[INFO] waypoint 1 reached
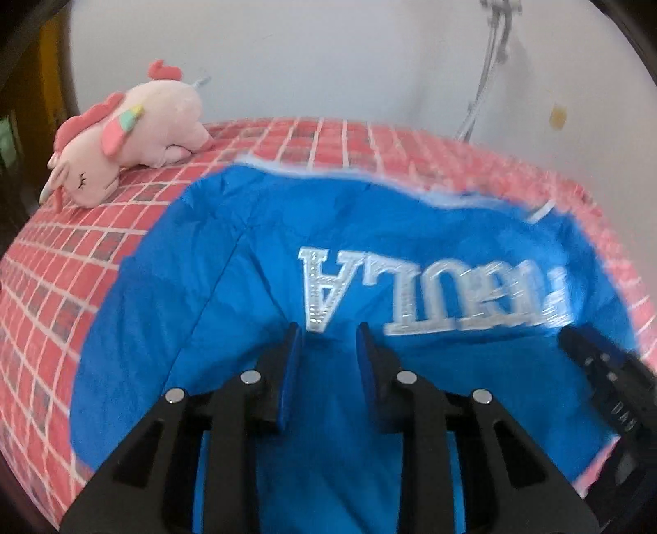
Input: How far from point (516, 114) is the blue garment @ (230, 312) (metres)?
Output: 1.096 meters or so.
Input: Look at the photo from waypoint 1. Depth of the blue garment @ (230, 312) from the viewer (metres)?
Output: It's roughly 0.123 meters from the lens.
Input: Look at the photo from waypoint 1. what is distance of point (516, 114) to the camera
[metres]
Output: 0.620 meters, roughly.
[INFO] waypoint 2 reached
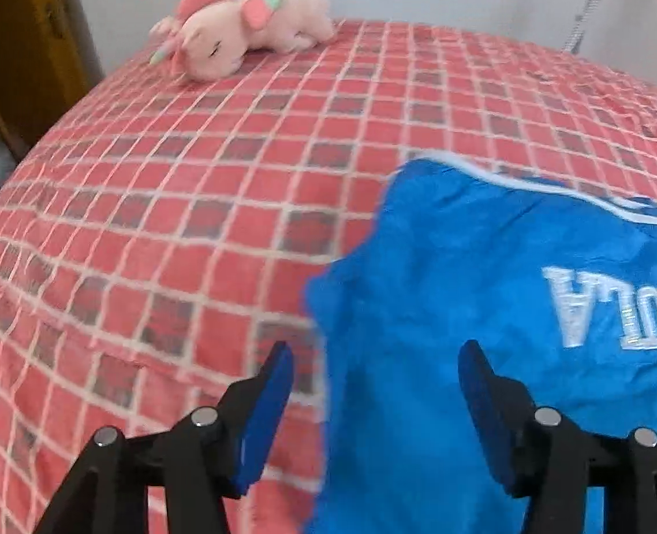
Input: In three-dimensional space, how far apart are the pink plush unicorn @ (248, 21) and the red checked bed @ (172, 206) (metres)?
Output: I'd say 0.309 meters.
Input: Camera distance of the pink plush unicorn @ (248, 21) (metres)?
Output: About 0.412 meters.
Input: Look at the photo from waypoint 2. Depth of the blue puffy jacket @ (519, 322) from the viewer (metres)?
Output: Roughly 0.176 meters.
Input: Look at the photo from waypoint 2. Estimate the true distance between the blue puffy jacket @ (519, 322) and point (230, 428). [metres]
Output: Approximately 0.164 meters.
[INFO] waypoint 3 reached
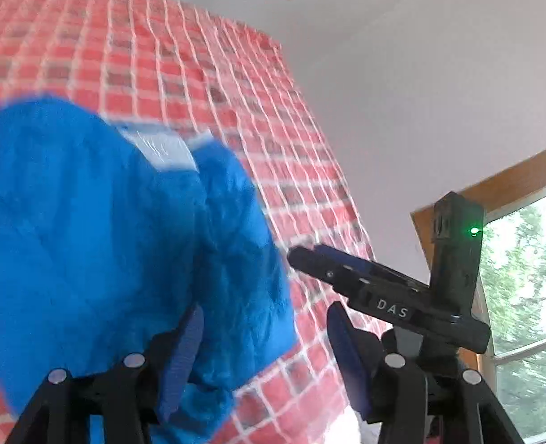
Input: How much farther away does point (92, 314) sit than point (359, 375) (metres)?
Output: Just about 0.100 meters.
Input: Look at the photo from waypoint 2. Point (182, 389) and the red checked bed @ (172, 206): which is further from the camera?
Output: the red checked bed @ (172, 206)
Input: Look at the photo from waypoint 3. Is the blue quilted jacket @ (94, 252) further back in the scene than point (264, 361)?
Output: No.
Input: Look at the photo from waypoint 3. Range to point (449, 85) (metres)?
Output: Its depth is about 0.990 meters.
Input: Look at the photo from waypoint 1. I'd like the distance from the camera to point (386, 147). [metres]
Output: That's 0.371 meters.
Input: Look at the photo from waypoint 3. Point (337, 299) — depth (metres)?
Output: 0.455 meters.
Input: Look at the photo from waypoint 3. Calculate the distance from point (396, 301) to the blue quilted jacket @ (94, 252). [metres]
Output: Roughly 0.228 meters in a straight line.
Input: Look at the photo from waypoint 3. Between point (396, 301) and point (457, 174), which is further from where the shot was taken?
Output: Point (457, 174) is deeper.
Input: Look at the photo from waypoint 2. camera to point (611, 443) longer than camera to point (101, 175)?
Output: No.
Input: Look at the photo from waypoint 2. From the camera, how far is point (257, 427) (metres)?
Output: It's 0.082 meters away.
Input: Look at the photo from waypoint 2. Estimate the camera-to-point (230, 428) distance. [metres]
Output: About 0.076 meters.
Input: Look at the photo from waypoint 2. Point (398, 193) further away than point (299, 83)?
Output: No.
